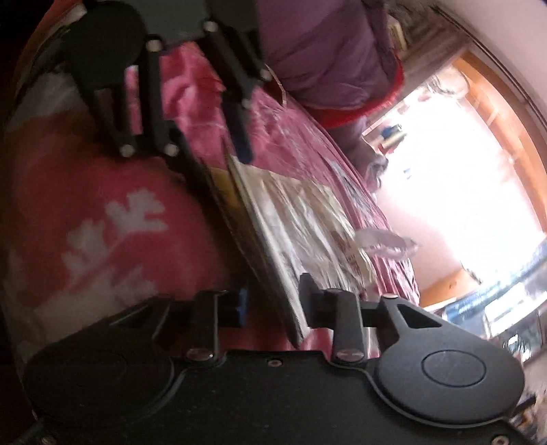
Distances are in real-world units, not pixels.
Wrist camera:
The estimated distance from the spot at pixel (306, 16) to the spot at pixel (460, 301) is 2.349 meters.
Looking at the spot at pixel (208, 324) and the spot at pixel (418, 43), the camera sits closer to the spot at pixel (208, 324).
In this image, the depth of the spot at pixel (460, 301) is roughly 1.736 meters.
Relative to the camera, the spot at pixel (427, 124) is deeper than the spot at pixel (306, 16) by 2.061 meters.
The distance between the lens and the spot at pixel (201, 58) is 0.344 meters.
The spot at pixel (351, 112) lies at roughly 0.878 meters from the camera.
